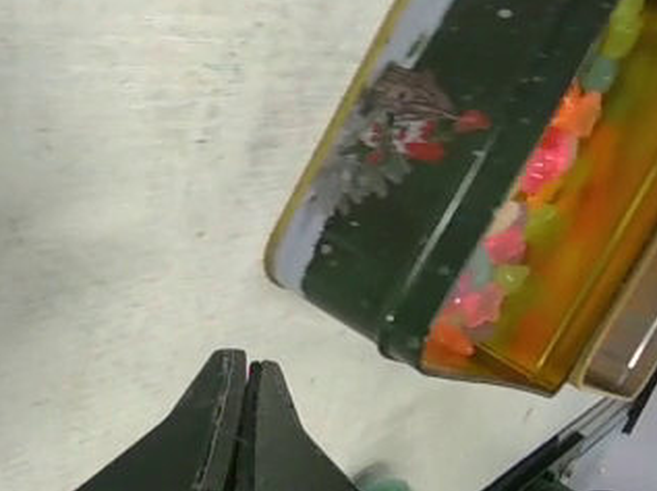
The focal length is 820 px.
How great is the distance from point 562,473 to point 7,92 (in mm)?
674

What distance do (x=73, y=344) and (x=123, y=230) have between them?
30mm

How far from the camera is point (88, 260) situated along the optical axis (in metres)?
0.181

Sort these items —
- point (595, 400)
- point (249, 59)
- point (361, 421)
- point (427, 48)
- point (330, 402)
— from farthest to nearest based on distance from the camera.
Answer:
point (595, 400) → point (361, 421) → point (330, 402) → point (427, 48) → point (249, 59)

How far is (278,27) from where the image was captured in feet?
0.646

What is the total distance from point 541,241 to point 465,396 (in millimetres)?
109

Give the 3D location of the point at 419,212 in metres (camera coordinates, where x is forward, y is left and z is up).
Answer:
(0.212, -0.023, 0.008)

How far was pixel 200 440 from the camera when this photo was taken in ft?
0.326

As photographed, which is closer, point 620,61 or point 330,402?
point 330,402

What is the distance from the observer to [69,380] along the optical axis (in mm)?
194

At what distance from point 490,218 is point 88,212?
0.317ft

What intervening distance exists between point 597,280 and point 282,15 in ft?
0.703

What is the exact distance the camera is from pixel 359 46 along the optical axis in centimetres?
22.5

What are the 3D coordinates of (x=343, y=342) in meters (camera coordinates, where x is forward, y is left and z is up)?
(0.297, -0.005, -0.036)

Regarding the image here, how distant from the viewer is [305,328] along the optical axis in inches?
10.69

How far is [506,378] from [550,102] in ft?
0.437

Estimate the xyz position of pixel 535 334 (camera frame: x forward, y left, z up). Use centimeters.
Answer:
(35.9, -9.0, -3.9)

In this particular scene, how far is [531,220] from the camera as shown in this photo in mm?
355

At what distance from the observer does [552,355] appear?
35.4 cm

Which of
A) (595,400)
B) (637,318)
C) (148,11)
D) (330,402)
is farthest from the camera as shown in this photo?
(595,400)

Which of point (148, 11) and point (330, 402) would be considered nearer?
point (148, 11)

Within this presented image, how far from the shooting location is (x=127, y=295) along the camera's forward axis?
0.197m

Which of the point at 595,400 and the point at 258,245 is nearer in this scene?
the point at 258,245
